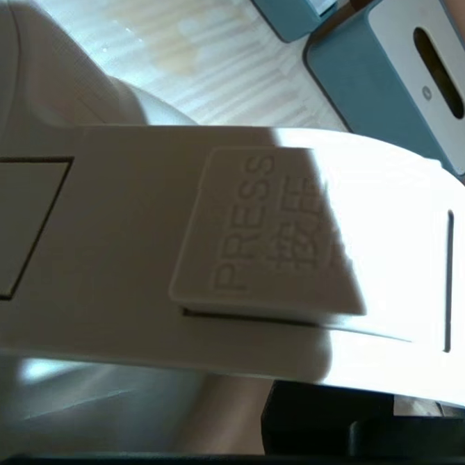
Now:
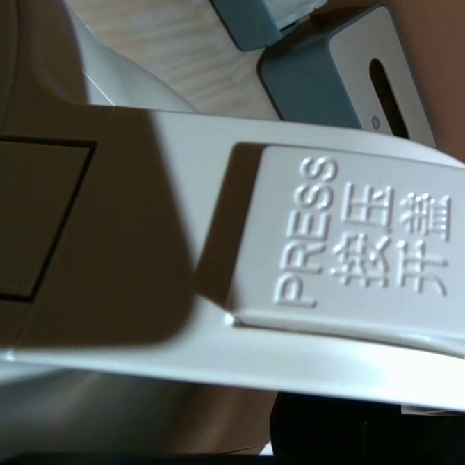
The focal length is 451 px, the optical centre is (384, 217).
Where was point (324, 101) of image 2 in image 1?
[372, 79]
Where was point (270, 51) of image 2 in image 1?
[313, 38]
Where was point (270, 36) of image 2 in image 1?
[310, 23]
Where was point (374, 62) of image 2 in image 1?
[418, 31]
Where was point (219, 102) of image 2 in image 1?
[271, 96]
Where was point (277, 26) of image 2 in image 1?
[317, 12]
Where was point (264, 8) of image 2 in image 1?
out of view
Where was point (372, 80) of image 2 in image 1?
[417, 50]
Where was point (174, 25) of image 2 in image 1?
[218, 27]
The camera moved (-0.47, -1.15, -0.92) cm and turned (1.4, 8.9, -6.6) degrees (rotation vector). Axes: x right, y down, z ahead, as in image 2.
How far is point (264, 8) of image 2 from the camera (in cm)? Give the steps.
Match in image 1: out of view, so can't triangulate
Depth ≈ 34.3 cm
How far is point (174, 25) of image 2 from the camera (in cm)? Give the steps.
Match in image 1: (218, 27)
Lens distortion: small
Corrected for the turn = (218, 27) rotated by (-1.4, -8.9, 6.6) degrees = (160, 4)
Parallax in y = 4 - 25 = -21 px
Pixels from centre = 4 - 217 = -213 px
Depth = (focal length · move down - pixels from centre · move ahead) / parallax = (451 · (-1.15) - (-213) · (-0.92)) / (-21) = (-518.65 - 195.96) / (-21) = -714.61 / (-21) = 34.0 cm
